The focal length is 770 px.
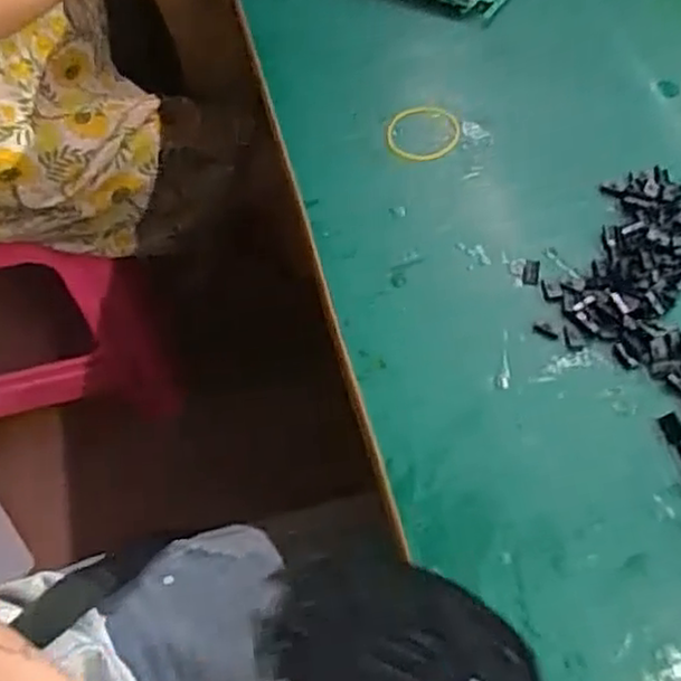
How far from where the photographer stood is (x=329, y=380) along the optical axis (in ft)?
3.852

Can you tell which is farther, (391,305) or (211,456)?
(211,456)

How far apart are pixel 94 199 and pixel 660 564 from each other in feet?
1.975

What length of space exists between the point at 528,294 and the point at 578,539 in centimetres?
13.3

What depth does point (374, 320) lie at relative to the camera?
427mm

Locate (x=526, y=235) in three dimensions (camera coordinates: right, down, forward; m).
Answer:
(0.107, -0.062, 0.452)

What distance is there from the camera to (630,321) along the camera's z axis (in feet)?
1.353

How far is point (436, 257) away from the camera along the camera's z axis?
447 mm

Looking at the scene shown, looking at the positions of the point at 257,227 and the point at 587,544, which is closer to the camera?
the point at 587,544

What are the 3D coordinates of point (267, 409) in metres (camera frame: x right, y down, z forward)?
(-0.112, 0.104, 1.190)

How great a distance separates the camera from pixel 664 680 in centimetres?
33.8

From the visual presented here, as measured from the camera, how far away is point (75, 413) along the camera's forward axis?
1.171 m

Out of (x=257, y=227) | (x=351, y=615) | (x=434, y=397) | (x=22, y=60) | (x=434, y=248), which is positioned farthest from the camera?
(x=257, y=227)

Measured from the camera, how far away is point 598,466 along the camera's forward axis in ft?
1.263

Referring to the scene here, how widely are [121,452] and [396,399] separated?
2.882 feet

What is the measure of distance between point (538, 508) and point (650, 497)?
5.2cm

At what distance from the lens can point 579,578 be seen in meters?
0.358

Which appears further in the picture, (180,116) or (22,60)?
(180,116)

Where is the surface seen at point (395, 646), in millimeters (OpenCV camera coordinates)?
(22, 127, 336)

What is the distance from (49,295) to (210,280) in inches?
33.56

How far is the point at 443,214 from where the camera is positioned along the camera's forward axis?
0.464 m

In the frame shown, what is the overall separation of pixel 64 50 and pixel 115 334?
1.617ft

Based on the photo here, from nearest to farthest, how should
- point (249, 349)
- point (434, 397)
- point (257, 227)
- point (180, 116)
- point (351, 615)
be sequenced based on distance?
1. point (351, 615)
2. point (434, 397)
3. point (180, 116)
4. point (257, 227)
5. point (249, 349)
